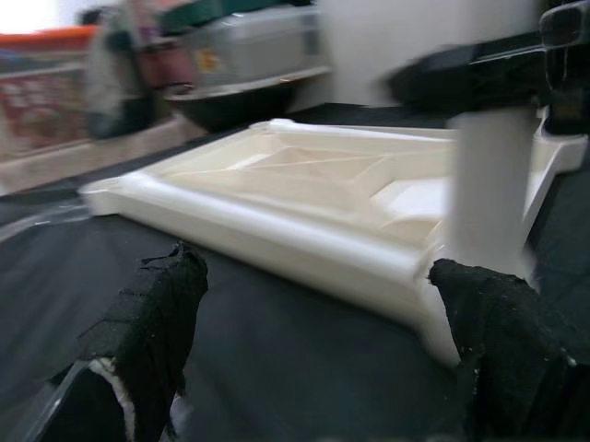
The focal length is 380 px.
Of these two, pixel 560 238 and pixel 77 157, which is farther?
pixel 77 157

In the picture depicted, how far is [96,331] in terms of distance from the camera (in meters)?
0.064

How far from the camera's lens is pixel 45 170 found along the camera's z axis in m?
0.916

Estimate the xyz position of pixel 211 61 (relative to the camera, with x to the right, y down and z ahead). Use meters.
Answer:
(-0.201, -0.365, 0.868)

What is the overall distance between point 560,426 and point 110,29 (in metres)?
1.172

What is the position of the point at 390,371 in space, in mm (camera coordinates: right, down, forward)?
(51, 85, 211)

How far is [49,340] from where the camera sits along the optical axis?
27.9cm

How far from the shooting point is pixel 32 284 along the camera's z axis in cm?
35.6

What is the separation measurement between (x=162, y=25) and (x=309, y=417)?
924mm

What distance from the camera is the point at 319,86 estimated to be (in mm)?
950

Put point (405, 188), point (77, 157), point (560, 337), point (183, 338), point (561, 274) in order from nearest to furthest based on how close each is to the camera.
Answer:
point (560, 337) < point (183, 338) < point (561, 274) < point (405, 188) < point (77, 157)

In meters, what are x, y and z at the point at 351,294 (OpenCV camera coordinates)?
(0.037, 0.052, 0.263)

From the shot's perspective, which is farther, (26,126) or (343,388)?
(26,126)

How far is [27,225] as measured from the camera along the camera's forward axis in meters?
0.492

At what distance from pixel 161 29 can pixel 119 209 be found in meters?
0.596

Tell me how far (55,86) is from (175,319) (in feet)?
3.479

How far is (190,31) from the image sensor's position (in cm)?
85.7

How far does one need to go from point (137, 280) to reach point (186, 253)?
0.061 ft

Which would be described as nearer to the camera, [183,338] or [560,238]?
[183,338]

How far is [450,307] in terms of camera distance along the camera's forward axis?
0.315 feet

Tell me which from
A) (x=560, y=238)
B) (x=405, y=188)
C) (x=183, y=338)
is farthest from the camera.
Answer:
(x=405, y=188)

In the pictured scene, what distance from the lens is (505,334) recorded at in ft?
0.234

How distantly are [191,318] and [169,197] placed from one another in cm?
34.8
